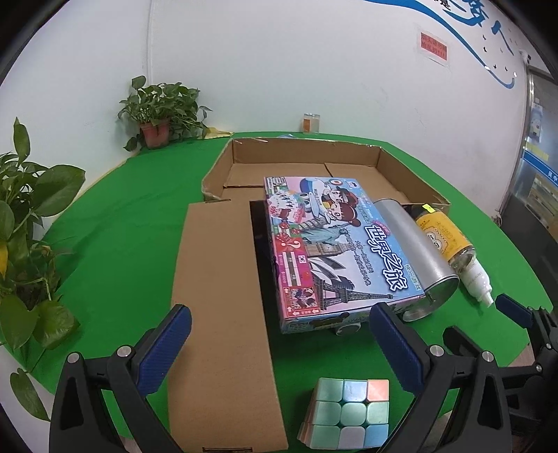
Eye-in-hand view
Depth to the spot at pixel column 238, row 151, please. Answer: 56.4 cm.
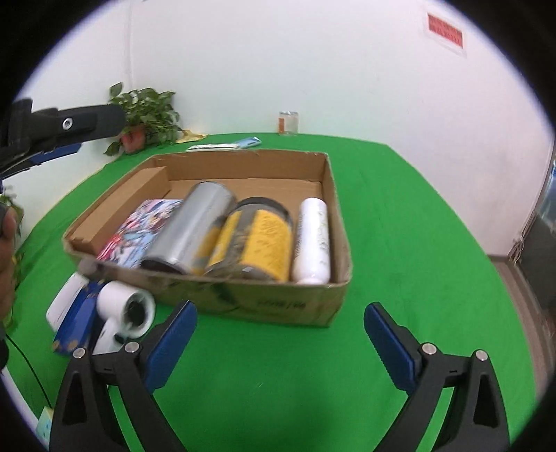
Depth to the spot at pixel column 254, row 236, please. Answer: 22.6 cm.
